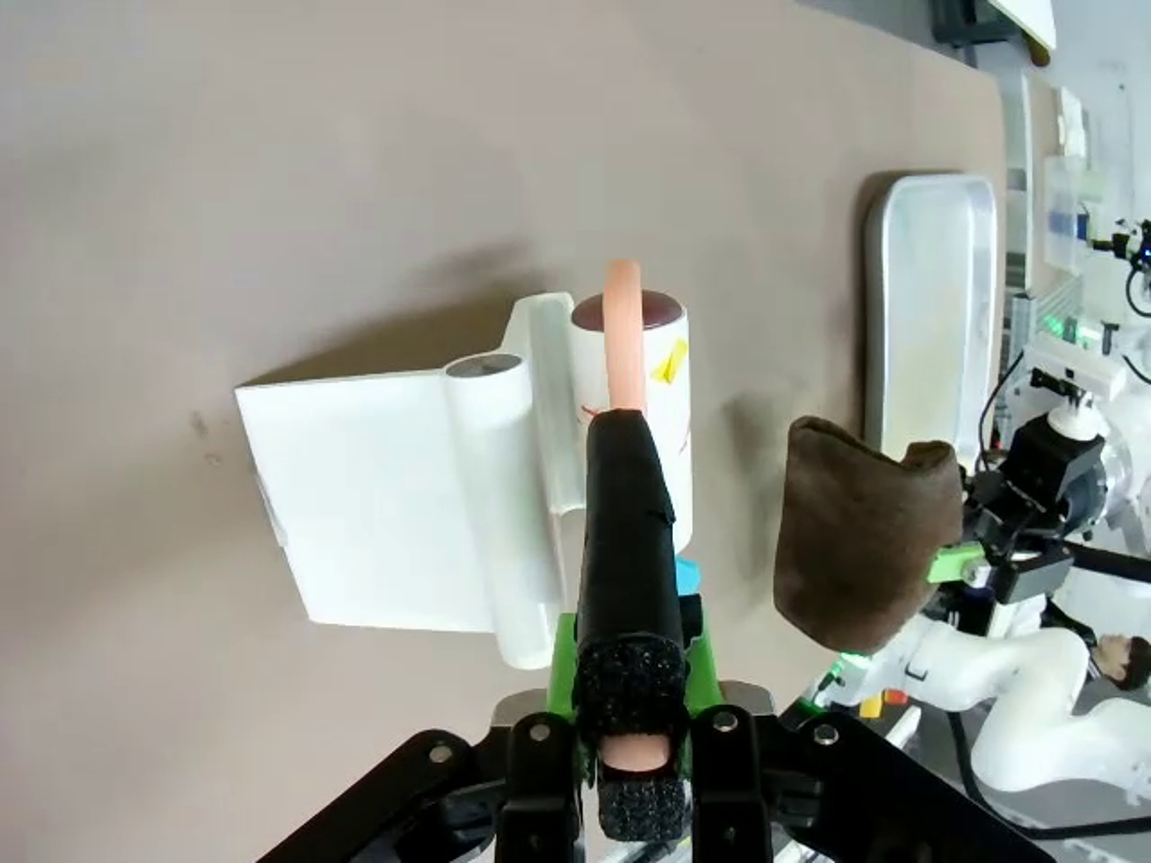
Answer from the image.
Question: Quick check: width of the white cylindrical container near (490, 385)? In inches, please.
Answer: 1.0 in

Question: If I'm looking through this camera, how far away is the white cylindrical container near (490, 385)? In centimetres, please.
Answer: 17.9 cm

